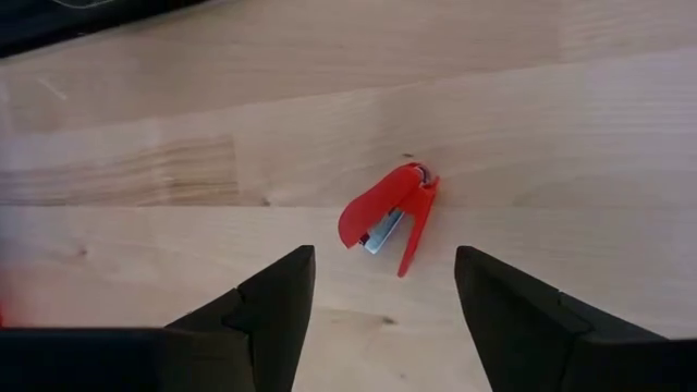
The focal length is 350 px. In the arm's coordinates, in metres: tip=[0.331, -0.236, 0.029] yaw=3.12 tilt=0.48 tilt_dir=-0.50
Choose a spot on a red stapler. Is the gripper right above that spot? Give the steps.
Red stapler: at (389, 218)
Spot straight below the gripper: (410, 240)
Error right in the image: about -0.007 m
Error up in the image: about 0.009 m
Image right, in the arm's axes = (cos(yaw), sin(yaw)) = (cos(3.12), sin(3.12)) = (-1.000, 0.022)
Image up, in the arm's axes = (-sin(yaw), cos(yaw)) = (-0.022, -1.000)
Move = error right * image right + error up * image up = -0.007 * (-1.000, 0.022) + 0.009 * (-0.022, -1.000) = (0.007, -0.009) m
Target = tip + move = (0.331, -0.236) + (0.007, -0.009) = (0.338, -0.245) m
Length of the move = sqrt(0.007^2 + (-0.009)^2) = 0.011 m
Lined up (within 0.02 m)? 0.011 < 0.02, so yes
